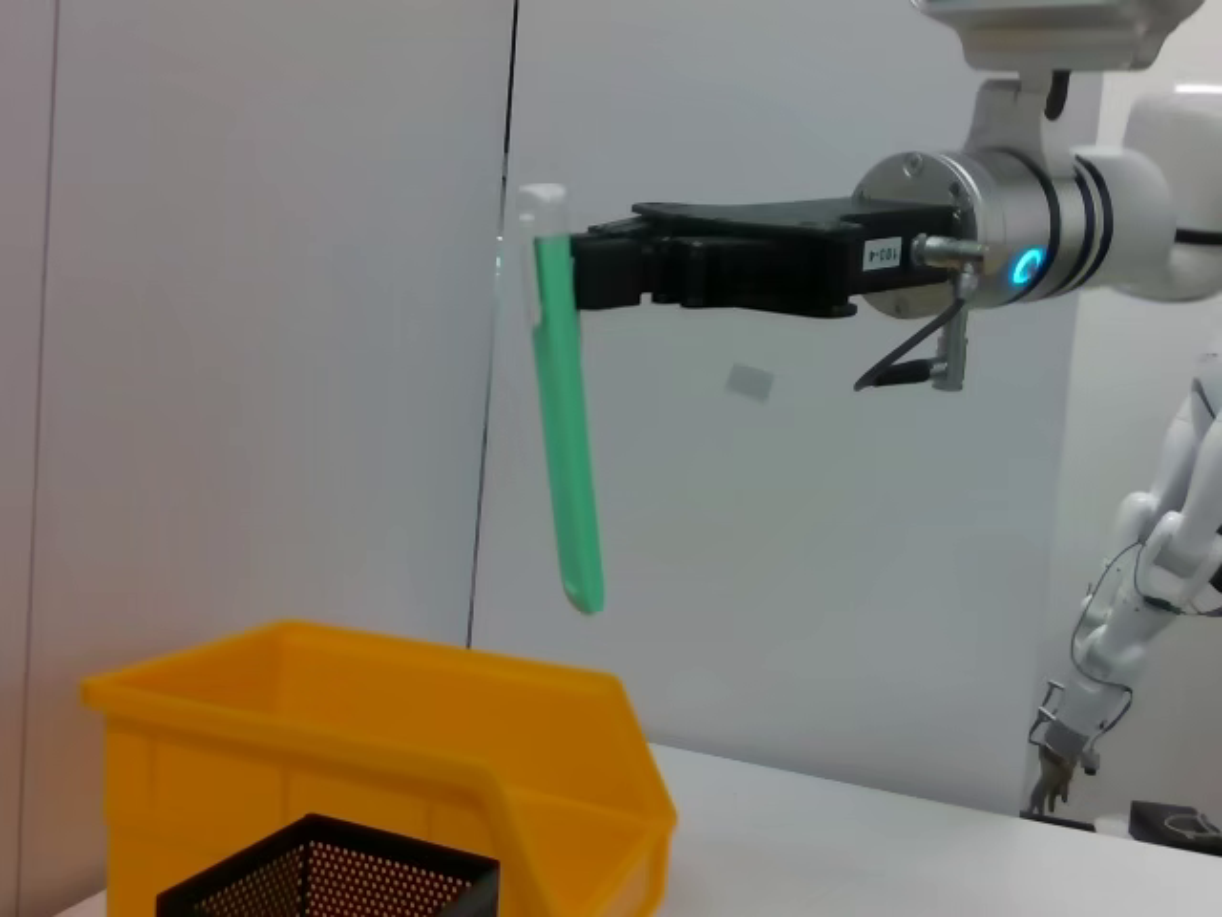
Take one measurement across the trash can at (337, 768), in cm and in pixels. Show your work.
Actual span ~ 23.2 cm
Edges: (105, 768), (657, 768)
Apparent span = 657 - 105 = 552 px
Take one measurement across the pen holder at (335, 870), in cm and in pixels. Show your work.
Actual span ~ 8.3 cm
Edges: (216, 865), (499, 865)
Apparent span = 499 - 216 = 283 px
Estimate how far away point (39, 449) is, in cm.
50.0
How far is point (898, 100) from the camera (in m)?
0.76
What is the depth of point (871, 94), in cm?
76.0
